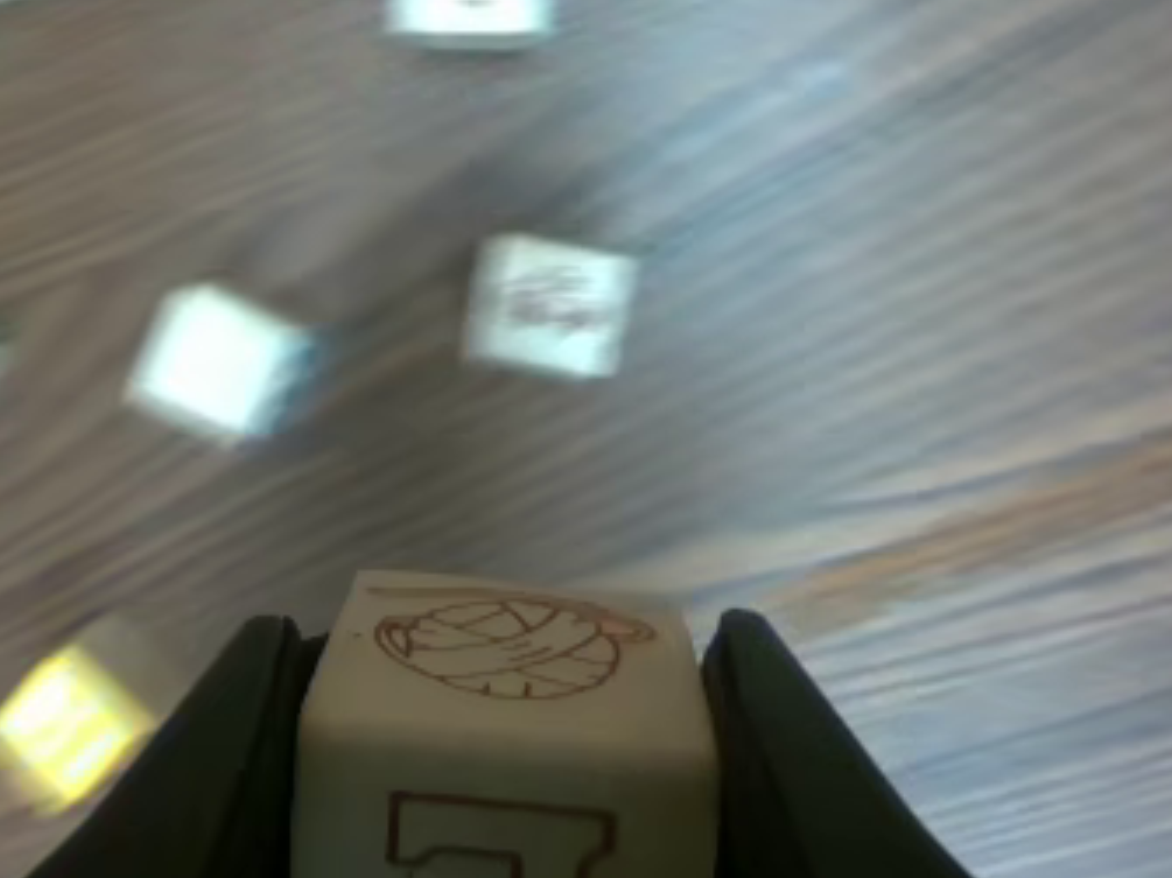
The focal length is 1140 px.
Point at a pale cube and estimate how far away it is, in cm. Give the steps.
Position in the image: (505, 722)
Opposite edges: (299, 741), (715, 741)
Span in the image = 715 - 299 = 416 px
Actual span ≈ 2.9 cm
Depth = focal length × actual span / span in the image = 1140 × 2.9 / 416 = 7.9 cm
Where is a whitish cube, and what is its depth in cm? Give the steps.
Position in the image: (551, 309)
Opposite edges: (538, 368), (562, 245)
Span in the image = √((562 - 538)² + (368 - 245)²) = 125 px
Actual span ≈ 2.9 cm
Depth = focal length × actual span / span in the image = 1140 × 2.9 / 125 = 26.4 cm
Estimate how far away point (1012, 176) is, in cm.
28.5
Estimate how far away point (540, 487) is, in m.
0.30
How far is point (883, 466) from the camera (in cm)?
29.0
